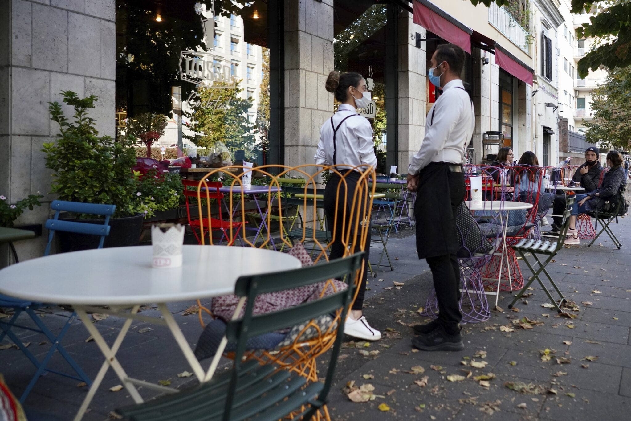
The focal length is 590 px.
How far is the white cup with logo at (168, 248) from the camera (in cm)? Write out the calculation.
Endpoints: (168, 223), (168, 267)
Physical span ≈ 17.7 cm
Span in the image = 267 − 223 = 44 px
Depth = focal length × physical span / span in the image = 590 × 17.7 / 44 = 237.3 cm
